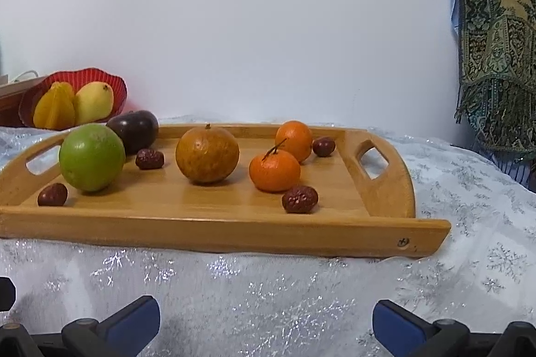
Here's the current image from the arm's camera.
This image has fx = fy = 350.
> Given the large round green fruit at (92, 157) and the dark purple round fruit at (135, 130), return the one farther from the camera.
The dark purple round fruit.
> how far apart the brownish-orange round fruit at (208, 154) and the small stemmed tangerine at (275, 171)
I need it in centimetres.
5.5 centimetres.
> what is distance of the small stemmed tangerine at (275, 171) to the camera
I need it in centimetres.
26.4 centimetres.
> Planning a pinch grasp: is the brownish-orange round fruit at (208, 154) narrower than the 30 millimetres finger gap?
No.
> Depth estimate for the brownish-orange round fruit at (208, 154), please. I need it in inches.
10.5 inches.
